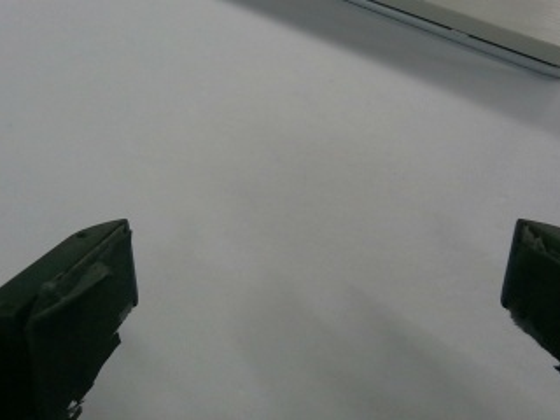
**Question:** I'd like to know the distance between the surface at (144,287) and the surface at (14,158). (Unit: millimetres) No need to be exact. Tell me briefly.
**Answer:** Roughly 96 millimeters.

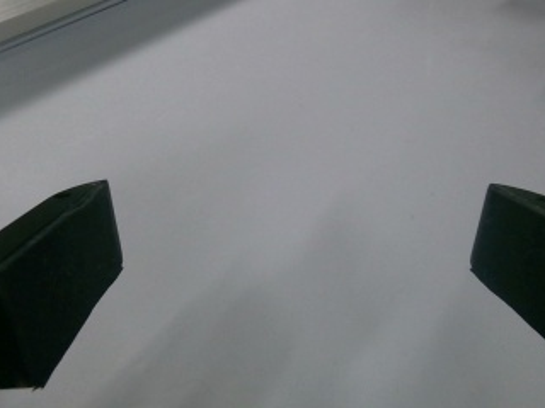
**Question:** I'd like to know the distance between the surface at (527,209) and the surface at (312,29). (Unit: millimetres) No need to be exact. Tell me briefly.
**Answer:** Roughly 202 millimeters.

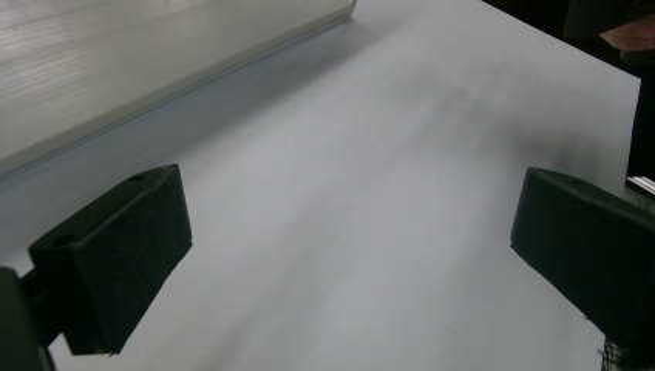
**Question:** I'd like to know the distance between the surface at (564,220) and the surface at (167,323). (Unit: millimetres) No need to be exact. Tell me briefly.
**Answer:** Roughly 153 millimeters.

